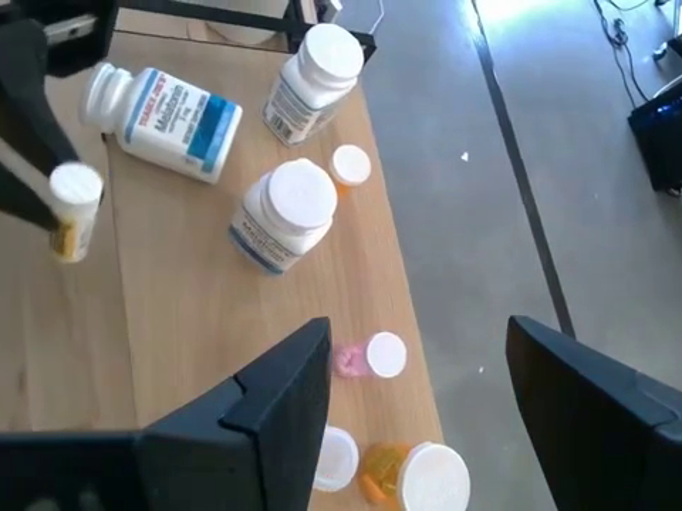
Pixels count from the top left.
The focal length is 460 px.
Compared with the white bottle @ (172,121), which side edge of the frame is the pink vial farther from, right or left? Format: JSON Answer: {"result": "left"}
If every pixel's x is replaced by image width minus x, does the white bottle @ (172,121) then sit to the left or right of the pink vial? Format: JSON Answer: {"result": "right"}
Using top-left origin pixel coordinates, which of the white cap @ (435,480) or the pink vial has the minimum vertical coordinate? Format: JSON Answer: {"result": "the pink vial"}
